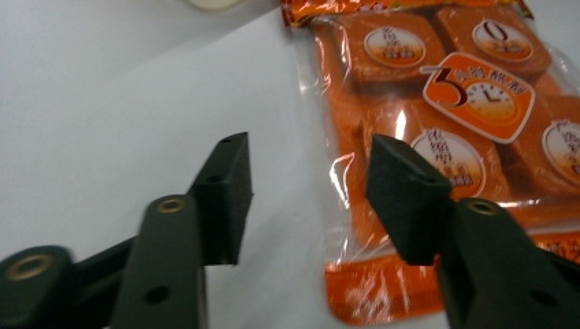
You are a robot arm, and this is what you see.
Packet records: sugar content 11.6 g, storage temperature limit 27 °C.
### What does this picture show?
Two dark gripper fingers are over a pale surface, with a clear and orange package of individually wrapped items on the right.

### Camera-to-pixel (353, 283) range? A rough figure will do.
12 cm

### nearer the camera? pixel (56, 41) or the bag @ (438, 103)
the bag @ (438, 103)

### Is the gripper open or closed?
It is open.

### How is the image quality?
The picture is rather soft and blurry, with shiny reflections on the plastic.

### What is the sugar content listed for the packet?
11.6 g

